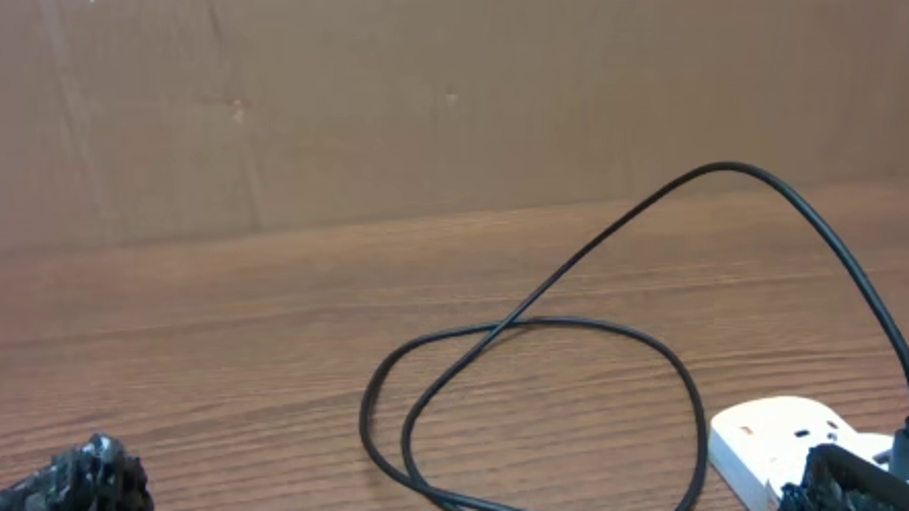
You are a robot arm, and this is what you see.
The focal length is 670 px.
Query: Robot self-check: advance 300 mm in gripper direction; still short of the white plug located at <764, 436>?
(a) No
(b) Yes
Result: (a)
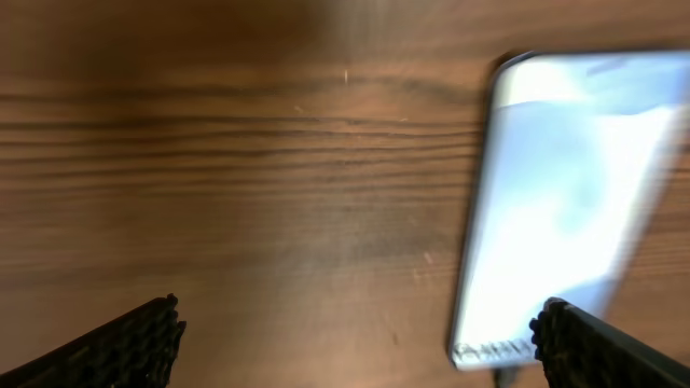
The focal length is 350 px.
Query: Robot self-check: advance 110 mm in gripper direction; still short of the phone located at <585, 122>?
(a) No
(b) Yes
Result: (a)
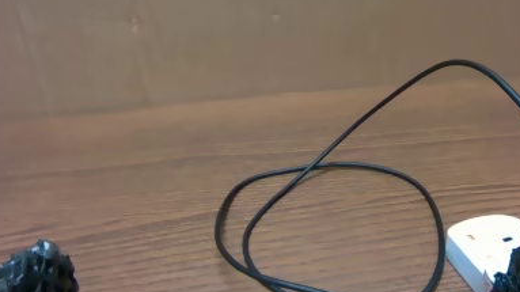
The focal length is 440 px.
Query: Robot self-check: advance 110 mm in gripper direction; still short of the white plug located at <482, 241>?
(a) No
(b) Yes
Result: (b)
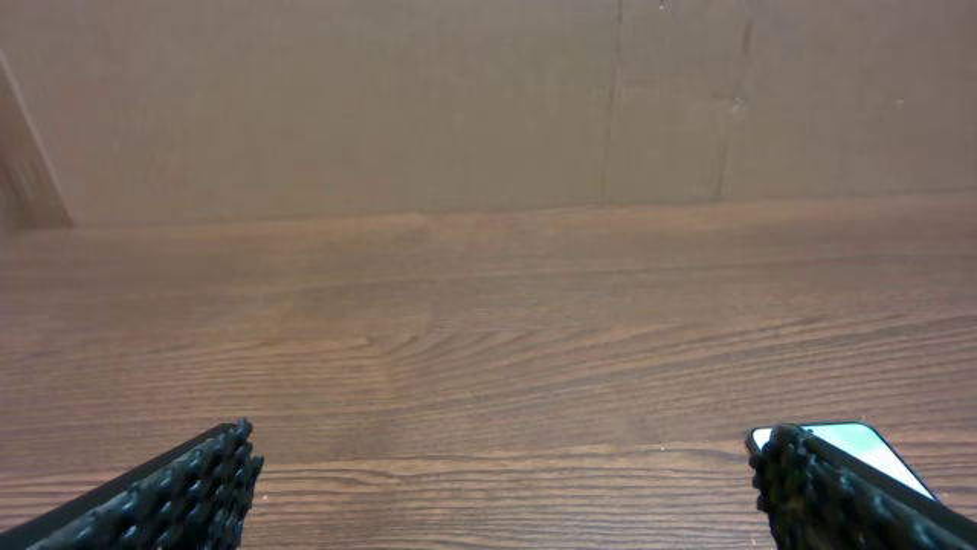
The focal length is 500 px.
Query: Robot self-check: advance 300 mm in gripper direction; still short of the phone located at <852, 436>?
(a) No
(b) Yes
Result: (a)
